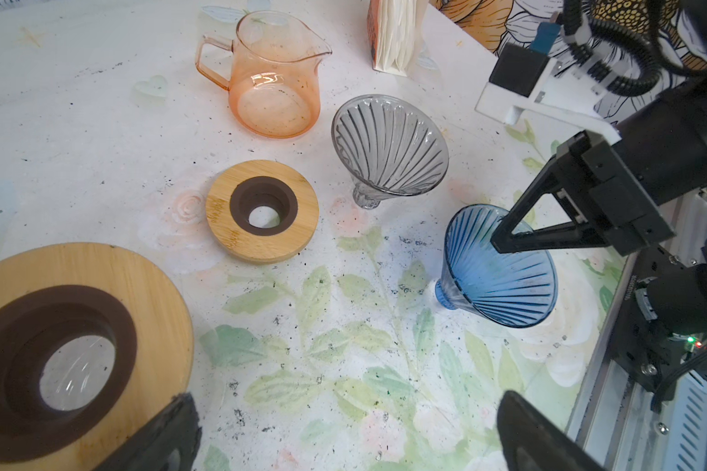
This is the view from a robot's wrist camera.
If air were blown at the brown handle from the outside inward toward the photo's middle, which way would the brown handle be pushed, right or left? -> right
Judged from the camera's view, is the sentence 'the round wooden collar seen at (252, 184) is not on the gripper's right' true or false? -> true
